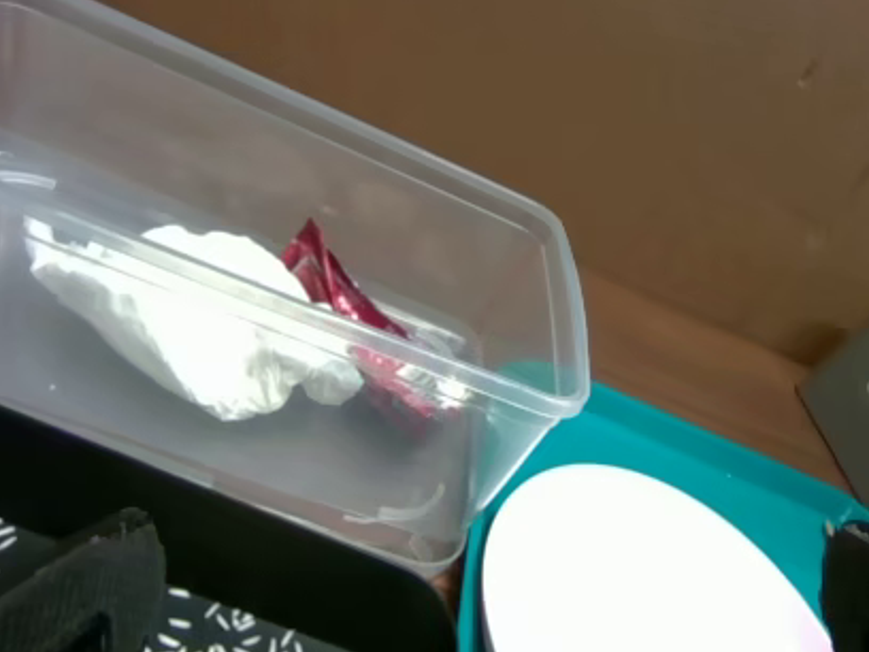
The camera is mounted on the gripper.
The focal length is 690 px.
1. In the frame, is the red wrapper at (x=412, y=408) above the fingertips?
Yes.
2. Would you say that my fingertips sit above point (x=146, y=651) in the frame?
Yes.
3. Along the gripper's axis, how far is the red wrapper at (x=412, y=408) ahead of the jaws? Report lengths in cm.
I'd say 13.8 cm.
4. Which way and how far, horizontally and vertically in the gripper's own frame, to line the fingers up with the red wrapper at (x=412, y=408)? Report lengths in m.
It's 0.030 m to the left and 0.071 m down in the gripper's frame.
